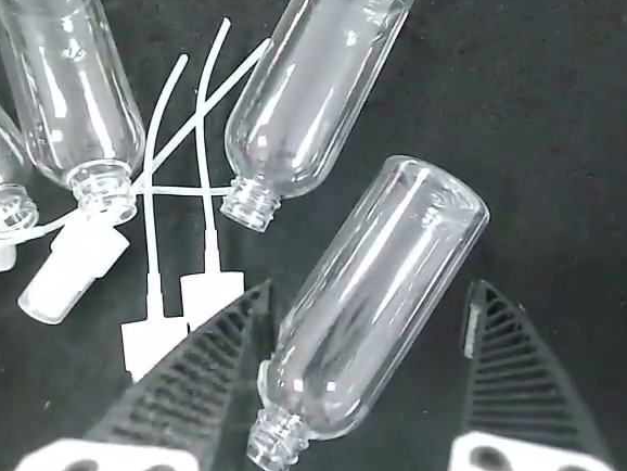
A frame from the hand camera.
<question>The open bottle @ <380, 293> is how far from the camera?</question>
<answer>158 mm</answer>
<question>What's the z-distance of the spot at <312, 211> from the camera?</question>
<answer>195 mm</answer>
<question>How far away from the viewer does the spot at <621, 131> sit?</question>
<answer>193 mm</answer>
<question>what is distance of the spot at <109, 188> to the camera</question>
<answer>180 mm</answer>
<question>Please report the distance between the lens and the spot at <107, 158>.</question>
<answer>180 mm</answer>
